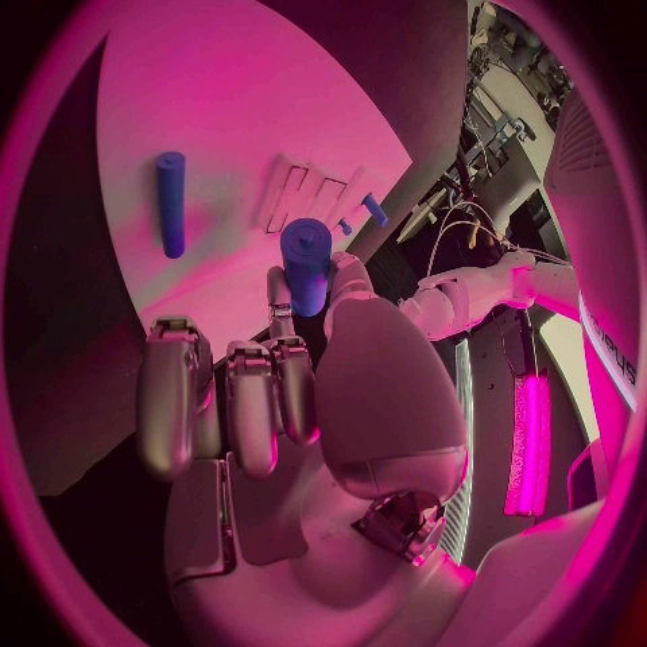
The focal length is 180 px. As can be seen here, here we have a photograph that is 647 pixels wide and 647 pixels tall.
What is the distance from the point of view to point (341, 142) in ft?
0.422

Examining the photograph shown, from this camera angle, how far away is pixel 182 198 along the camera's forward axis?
6.6cm

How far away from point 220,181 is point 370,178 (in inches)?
7.37

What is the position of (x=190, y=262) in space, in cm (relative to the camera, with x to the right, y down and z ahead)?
(-10.0, -3.8, 11.8)

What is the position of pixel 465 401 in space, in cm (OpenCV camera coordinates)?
(202.9, 86.3, 192.3)

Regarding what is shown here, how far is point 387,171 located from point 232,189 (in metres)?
0.232

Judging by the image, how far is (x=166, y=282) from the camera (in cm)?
11.0

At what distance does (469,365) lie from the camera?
2.226 meters

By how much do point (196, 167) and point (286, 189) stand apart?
65 mm

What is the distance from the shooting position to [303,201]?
5.52 inches

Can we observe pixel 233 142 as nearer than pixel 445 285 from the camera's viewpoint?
Yes

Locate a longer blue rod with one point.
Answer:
(171, 202)

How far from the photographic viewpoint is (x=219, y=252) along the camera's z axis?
13.6 centimetres

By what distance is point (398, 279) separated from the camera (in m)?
2.085

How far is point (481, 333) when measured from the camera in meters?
2.332

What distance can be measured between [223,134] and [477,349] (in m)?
3.423

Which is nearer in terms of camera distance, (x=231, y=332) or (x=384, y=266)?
(x=231, y=332)

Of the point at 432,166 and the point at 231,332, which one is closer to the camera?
the point at 231,332
